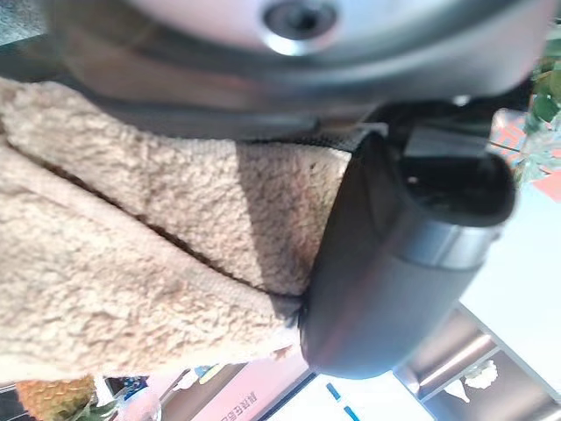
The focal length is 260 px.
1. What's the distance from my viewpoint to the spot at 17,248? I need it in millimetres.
77
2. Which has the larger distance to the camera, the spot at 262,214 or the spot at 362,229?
spot at 262,214
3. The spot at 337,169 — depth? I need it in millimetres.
96
